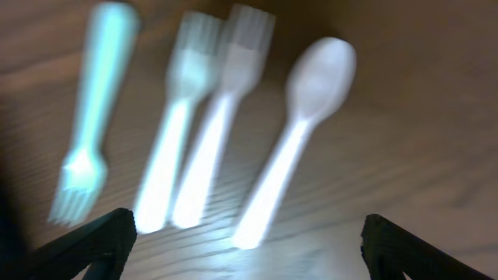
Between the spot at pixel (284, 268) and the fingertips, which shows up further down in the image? the spot at pixel (284, 268)
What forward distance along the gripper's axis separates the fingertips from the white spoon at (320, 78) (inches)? 4.0 inches
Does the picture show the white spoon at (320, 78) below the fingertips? no
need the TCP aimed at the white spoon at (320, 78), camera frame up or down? up
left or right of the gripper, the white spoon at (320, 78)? right
